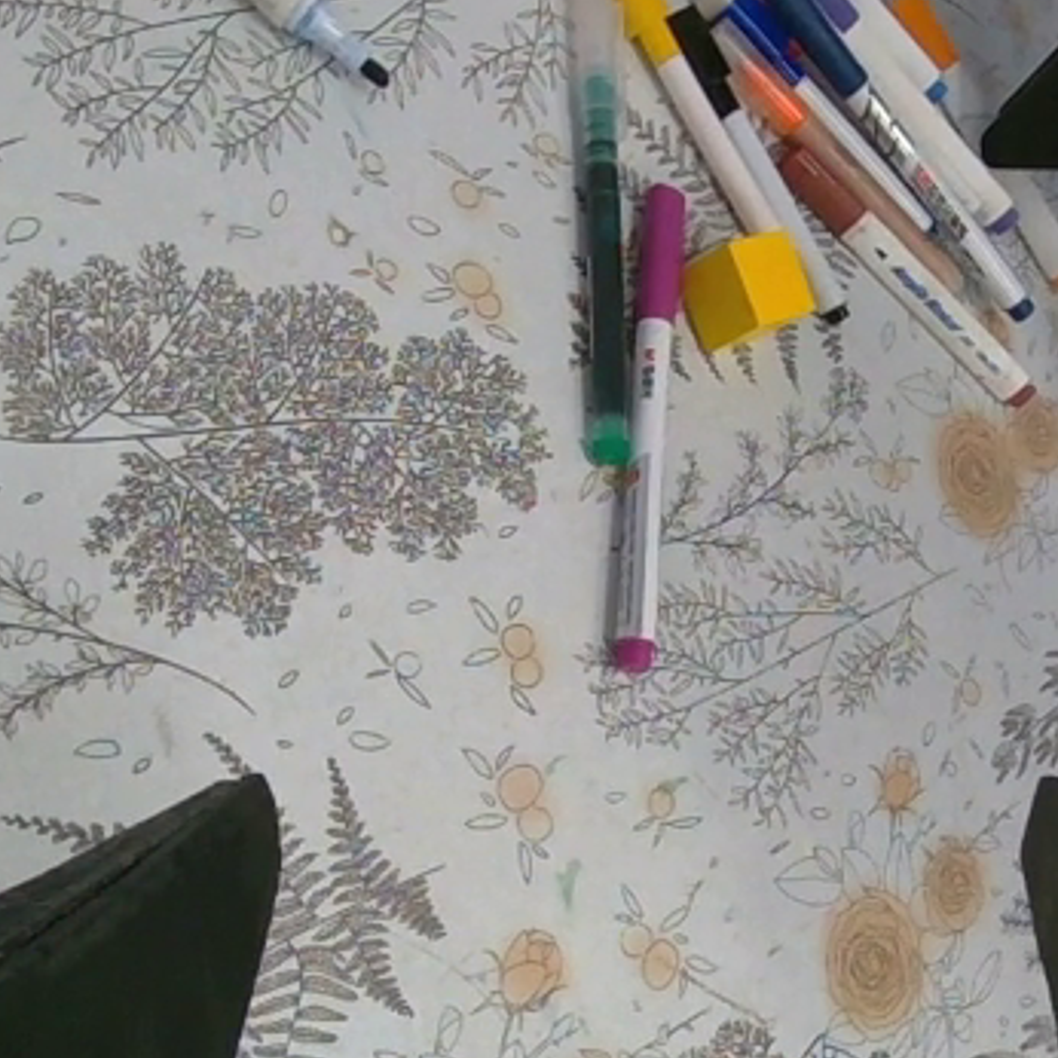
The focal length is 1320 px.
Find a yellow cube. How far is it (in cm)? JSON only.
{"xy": [744, 276], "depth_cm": 36.9}
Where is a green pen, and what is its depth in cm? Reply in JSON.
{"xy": [588, 7], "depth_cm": 38.0}
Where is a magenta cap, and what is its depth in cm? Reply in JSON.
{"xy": [662, 209], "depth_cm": 37.5}
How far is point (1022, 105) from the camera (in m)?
0.456
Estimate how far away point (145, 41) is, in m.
0.301
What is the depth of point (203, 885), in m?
0.124
